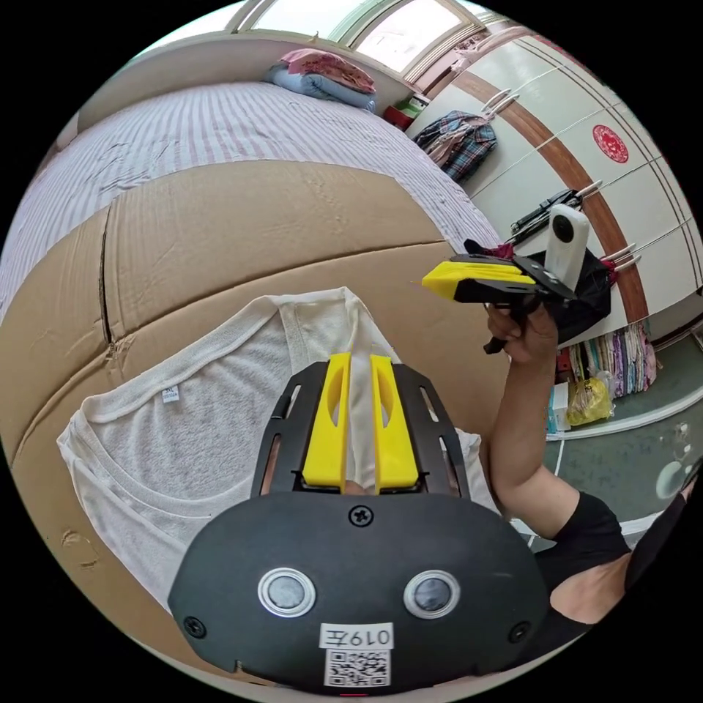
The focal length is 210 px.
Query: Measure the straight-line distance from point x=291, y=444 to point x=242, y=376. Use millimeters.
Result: 166 mm or so.
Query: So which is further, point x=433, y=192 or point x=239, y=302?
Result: The more distant is point x=433, y=192.
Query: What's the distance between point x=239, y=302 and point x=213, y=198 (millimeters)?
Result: I get 216 mm.
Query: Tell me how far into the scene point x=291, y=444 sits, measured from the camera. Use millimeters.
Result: Depth: 72 mm.
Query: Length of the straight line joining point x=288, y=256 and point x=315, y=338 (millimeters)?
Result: I'd say 135 mm.
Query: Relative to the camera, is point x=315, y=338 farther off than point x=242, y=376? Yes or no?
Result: yes
